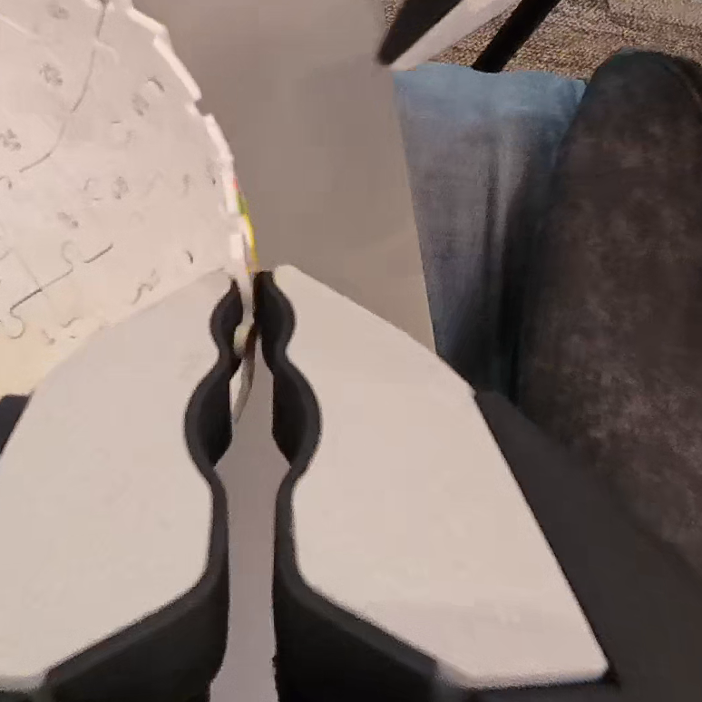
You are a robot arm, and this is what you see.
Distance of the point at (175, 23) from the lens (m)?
0.240
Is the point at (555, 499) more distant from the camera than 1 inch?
Yes.
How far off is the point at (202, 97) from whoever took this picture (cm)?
23.6
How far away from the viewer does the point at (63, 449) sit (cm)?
8.3
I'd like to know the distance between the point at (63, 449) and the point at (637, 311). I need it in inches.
11.9
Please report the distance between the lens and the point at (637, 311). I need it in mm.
340
